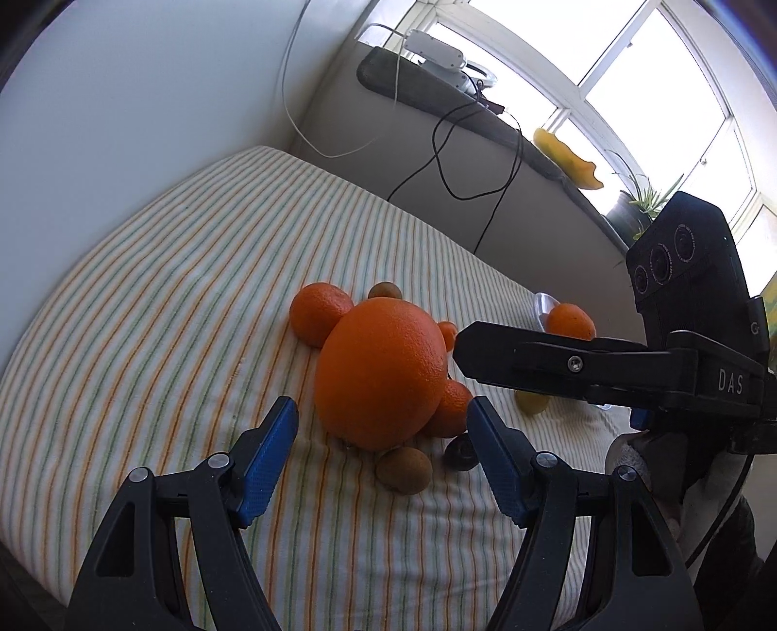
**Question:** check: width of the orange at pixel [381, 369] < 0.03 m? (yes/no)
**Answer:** No

